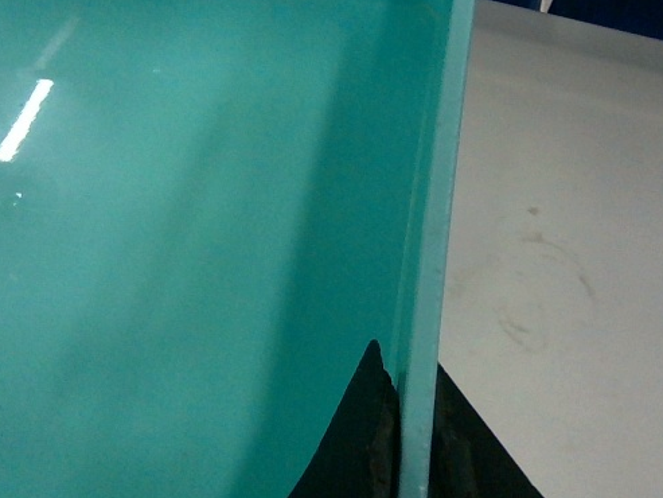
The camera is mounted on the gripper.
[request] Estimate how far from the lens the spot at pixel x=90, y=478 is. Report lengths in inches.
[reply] 6.7 inches
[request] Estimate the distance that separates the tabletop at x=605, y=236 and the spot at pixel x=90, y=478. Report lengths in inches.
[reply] 11.0 inches
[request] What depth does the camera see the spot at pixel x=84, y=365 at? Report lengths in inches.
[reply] 7.2 inches
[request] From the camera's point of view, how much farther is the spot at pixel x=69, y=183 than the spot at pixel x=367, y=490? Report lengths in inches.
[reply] 5.5 inches
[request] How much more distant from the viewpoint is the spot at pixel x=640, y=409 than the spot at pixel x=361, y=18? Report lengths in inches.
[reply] 2.2 inches
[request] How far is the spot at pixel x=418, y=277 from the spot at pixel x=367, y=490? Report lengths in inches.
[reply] 1.3 inches
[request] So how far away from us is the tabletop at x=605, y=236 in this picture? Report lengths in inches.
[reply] 12.0 inches
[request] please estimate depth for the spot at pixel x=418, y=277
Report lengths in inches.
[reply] 3.3 inches
